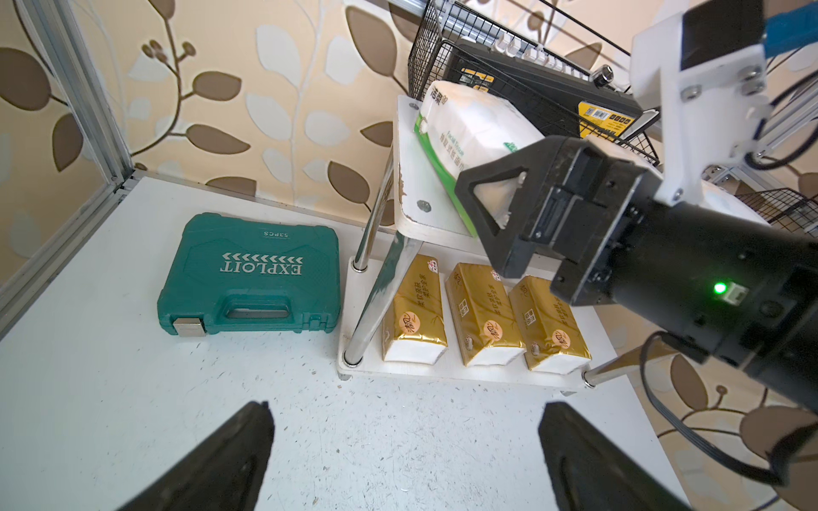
- Sideways adjustment for the green tool case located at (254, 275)?
- left 24.1 centimeters
- How far is it, along the gripper's heading, from the fingertips to the green tool case?
- 32.4 centimeters
- find the forward offset of the chrome leg located at (404, 249) from the fingertips along the tool axis
- 15.1 centimeters
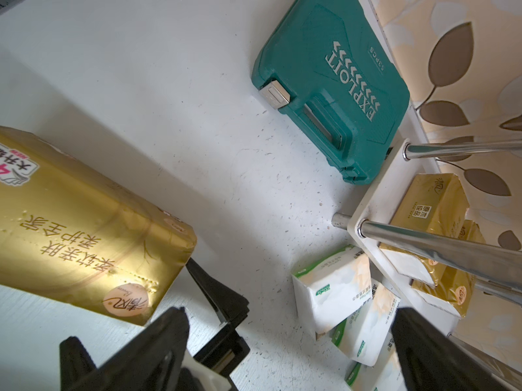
- Sideways adjustment for the green tool case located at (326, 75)?
- right 4.7 centimeters
- How far is it, along the gripper's heading, from the fingertips to the green tool case?
- 26.7 centimeters
